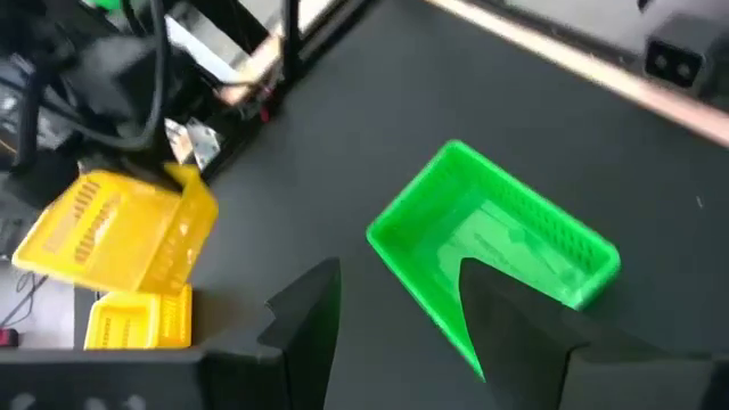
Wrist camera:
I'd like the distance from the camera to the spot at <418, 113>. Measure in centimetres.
44.8 cm.
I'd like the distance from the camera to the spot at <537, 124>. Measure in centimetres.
37.0 cm.
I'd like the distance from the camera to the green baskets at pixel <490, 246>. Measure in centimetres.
34.2 cm.
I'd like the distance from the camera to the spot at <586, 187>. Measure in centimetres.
32.6 cm.
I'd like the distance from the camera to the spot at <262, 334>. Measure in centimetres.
6.2 cm.
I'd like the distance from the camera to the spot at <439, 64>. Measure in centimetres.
46.0 cm.
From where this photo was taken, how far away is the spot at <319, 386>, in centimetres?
8.0 cm.
